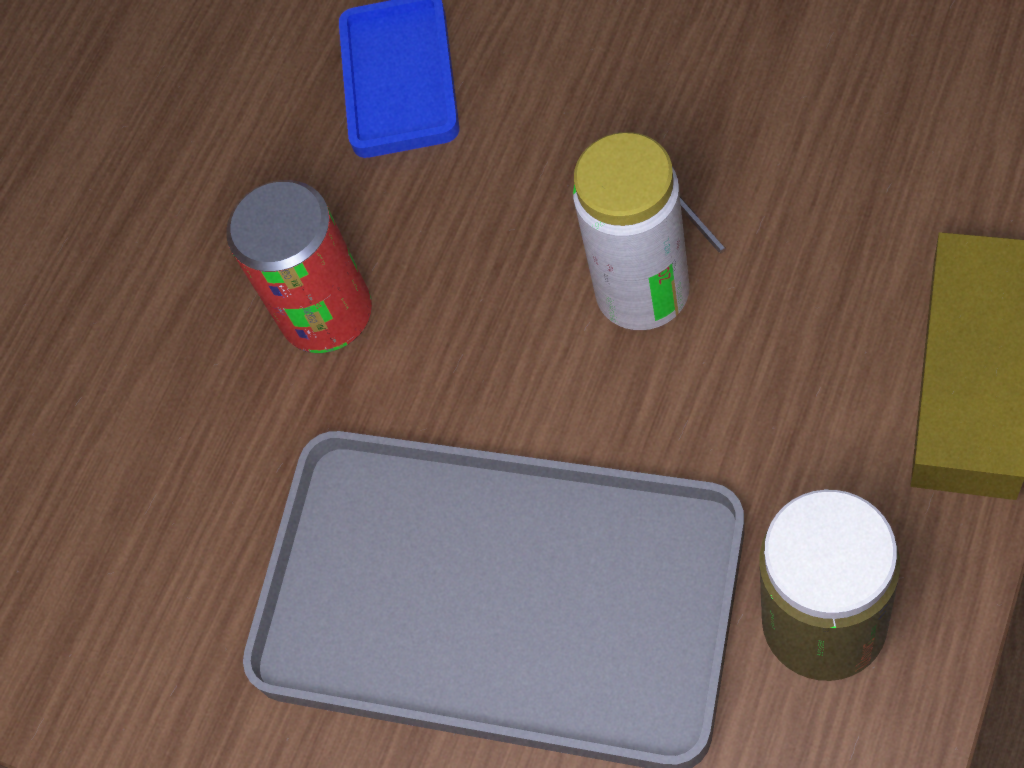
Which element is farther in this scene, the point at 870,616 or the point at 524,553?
the point at 524,553

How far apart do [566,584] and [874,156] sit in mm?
364

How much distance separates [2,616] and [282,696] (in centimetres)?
20.9

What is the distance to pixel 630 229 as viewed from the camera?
3.021ft

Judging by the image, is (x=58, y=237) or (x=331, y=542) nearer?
(x=331, y=542)

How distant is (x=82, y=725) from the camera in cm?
98.0

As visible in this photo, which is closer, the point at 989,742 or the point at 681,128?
the point at 681,128

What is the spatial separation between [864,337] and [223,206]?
0.463m

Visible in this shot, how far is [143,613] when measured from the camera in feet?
3.302

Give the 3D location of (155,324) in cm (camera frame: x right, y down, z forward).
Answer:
(-25.0, -4.2, 109.9)

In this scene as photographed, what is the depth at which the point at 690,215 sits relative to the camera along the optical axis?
1.063m

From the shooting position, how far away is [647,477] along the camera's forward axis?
3.180ft

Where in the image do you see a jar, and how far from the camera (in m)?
[828,584], 0.809 m

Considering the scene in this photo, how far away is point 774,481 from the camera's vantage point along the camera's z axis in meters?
0.978

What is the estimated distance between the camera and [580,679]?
3.086 feet

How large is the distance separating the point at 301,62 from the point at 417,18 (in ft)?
0.306

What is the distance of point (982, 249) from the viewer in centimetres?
98.2

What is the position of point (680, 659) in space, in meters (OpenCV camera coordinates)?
(0.101, 0.164, 0.936)
